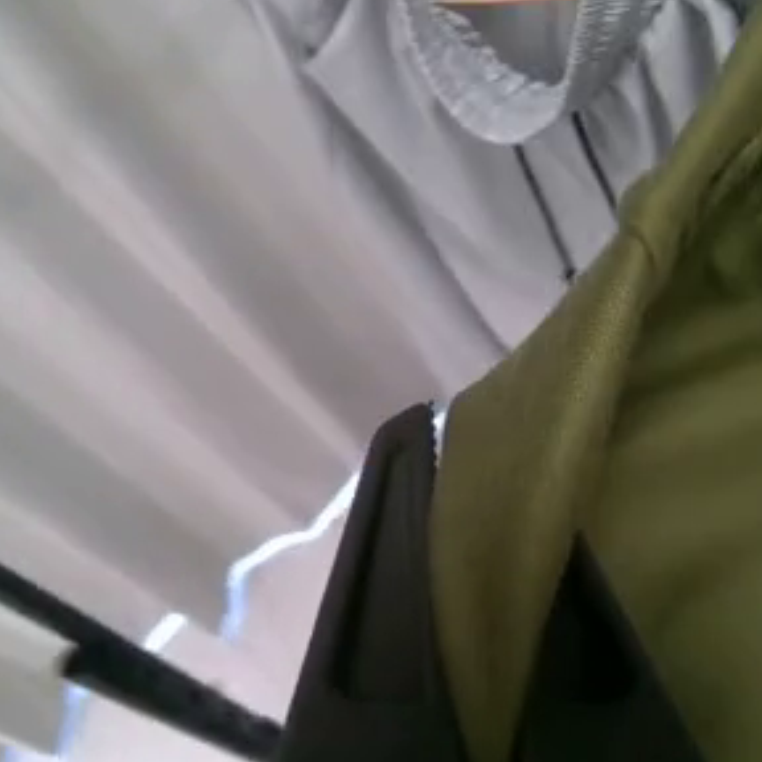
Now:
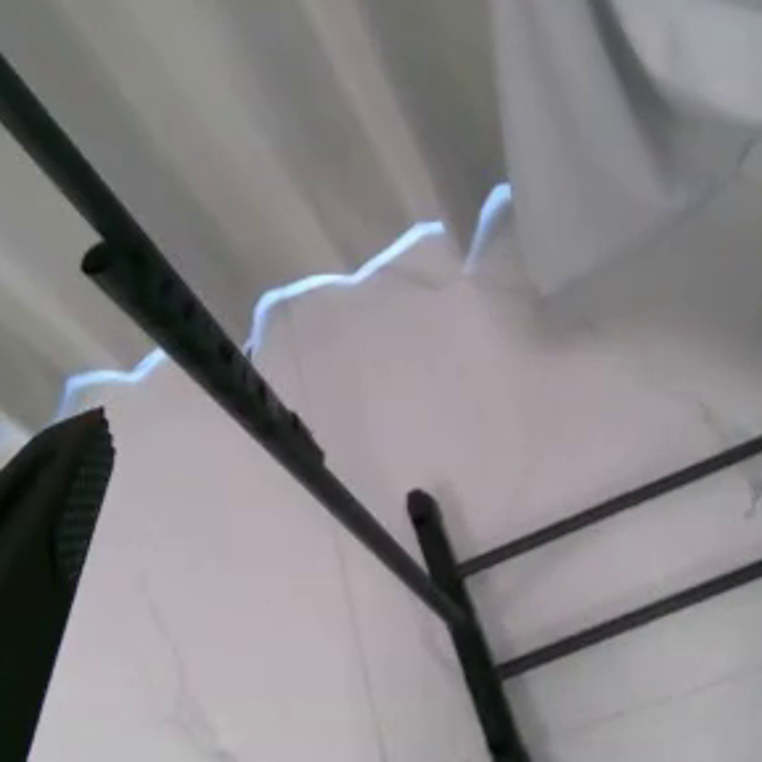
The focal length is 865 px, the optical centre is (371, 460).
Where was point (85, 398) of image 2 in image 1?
[88, 703]
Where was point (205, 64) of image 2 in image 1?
[136, 399]
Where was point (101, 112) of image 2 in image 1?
[54, 459]
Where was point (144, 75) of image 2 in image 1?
[85, 420]
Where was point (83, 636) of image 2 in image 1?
out of view
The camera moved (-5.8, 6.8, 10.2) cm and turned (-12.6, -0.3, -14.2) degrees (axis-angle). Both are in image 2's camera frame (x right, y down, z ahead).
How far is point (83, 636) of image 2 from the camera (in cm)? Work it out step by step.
Same point in image 1: out of view, so can't triangulate
Depth by eye ≈ 129.4 cm
